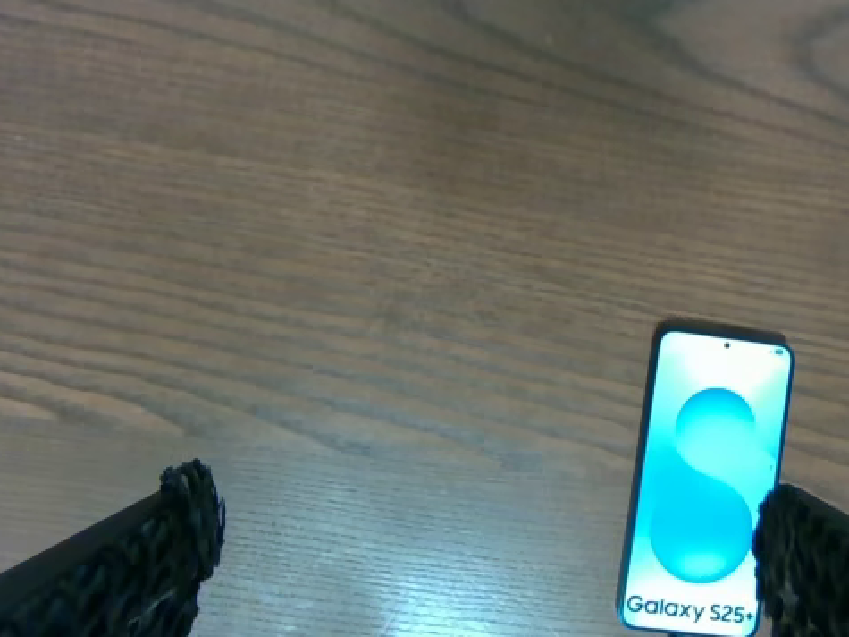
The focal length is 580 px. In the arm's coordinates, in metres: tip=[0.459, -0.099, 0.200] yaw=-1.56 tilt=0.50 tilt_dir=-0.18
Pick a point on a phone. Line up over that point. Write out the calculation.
Phone: pixel (721, 374)
Where the gripper would land: (444, 396)
Offset right in the picture ≈ 0.144 m
Offset up in the picture ≈ 0.012 m
Picture right, in the arm's axes = (cos(yaw), sin(yaw)) = (cos(-1.56), sin(-1.56)) = (0.011, -1.000)
Picture up, in the arm's axes = (-sin(yaw), cos(yaw)) = (1.000, 0.011)
Move = offset right × picture right + offset up × picture up = 0.144 × (0.011, -1.000) + 0.012 × (1.000, 0.011) = (0.014, -0.144) m
Goal = tip + move = (0.459, -0.099) + (0.014, -0.144) = (0.473, -0.243) m
Distance to move = √(0.014² + (-0.144)²) = 0.145 m
Lined up before moving (within 0.02 m)? 0.145 ≥ 0.02, so no
